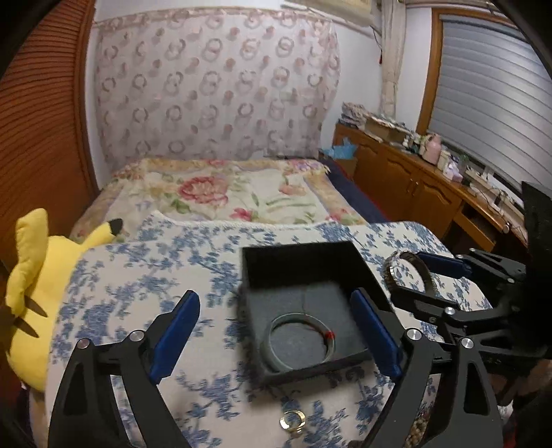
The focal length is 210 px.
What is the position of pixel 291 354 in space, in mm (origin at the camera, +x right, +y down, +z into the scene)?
(15, 115, 180)

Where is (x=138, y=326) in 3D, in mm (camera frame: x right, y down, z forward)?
(-146, 97, 176)

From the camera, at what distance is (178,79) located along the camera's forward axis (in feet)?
4.25

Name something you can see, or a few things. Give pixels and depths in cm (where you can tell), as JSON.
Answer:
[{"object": "small gold ring", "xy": [293, 420]}, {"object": "blue-flowered cloth", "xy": [145, 275], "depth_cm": 22.9}, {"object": "pale green jade bangle", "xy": [299, 336]}, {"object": "black open box", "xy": [303, 261], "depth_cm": 23.5}, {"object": "yellow plush toy", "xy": [35, 275]}]

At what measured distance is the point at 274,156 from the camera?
80.59 inches

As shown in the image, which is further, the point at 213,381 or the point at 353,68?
the point at 353,68

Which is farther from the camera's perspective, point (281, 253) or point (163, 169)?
point (163, 169)

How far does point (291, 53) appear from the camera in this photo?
139.7 cm

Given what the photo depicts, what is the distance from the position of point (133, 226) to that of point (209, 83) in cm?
148.0

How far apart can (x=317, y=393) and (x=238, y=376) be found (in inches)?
2.93

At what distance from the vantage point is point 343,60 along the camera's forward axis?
1.51m

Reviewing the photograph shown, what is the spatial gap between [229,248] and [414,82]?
2221 mm

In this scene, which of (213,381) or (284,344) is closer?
(213,381)

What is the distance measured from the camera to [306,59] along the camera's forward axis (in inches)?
57.27

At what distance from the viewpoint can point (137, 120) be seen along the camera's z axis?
137.7 centimetres

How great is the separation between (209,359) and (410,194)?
1.57 metres

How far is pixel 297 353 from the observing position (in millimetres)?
183

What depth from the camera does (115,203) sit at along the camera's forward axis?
72.6 cm
